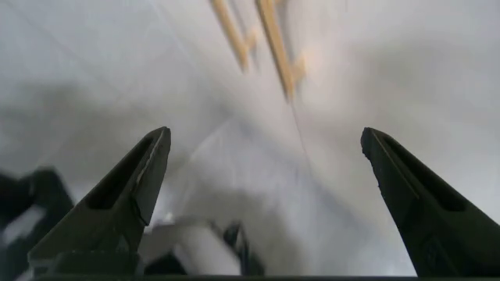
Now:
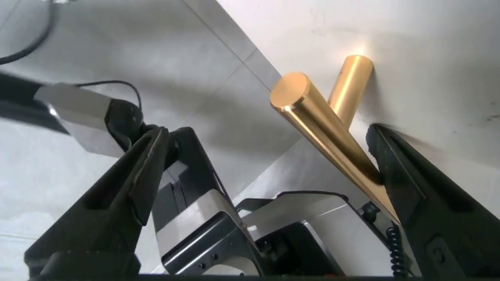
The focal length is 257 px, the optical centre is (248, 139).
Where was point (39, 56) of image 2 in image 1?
out of view
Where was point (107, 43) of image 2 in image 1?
out of view
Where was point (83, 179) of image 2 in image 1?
out of view
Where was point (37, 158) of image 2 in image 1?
out of view
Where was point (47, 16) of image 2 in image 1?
out of view
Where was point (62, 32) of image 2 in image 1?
out of view
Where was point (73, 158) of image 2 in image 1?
out of view
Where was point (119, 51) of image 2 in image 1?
out of view
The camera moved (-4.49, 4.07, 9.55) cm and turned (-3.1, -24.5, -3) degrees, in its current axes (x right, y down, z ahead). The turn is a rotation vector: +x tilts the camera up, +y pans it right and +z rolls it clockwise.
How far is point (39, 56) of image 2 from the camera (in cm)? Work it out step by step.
Match in image 1: out of view, so can't triangulate
Estimated depth ≈ 49.9 cm
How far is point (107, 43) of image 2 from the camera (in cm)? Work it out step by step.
Match in image 1: out of view, so can't triangulate
Estimated depth ≈ 51.3 cm
